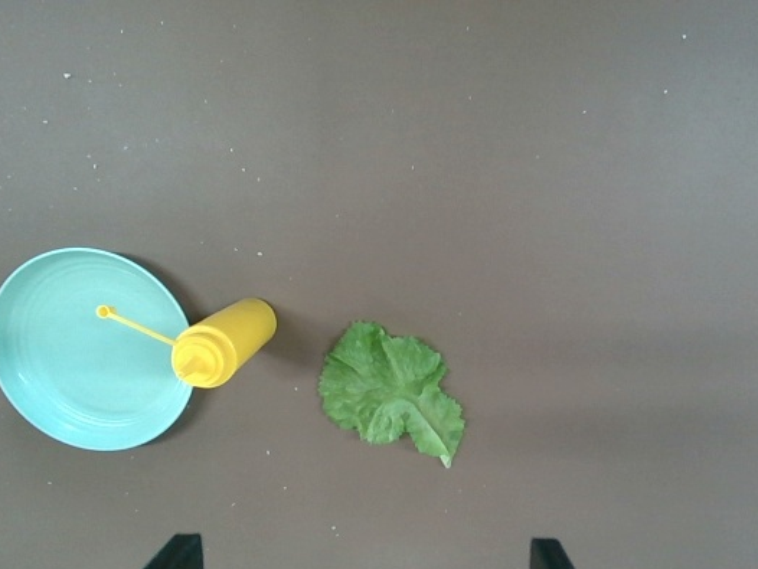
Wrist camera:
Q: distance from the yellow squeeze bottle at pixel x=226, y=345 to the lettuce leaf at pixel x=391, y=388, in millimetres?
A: 186
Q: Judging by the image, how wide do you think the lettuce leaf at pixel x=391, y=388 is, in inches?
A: 5.8
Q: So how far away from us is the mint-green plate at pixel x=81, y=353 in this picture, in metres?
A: 0.547
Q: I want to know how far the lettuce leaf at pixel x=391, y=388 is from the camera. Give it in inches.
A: 21.5
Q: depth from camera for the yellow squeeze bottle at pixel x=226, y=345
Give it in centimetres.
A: 40.8
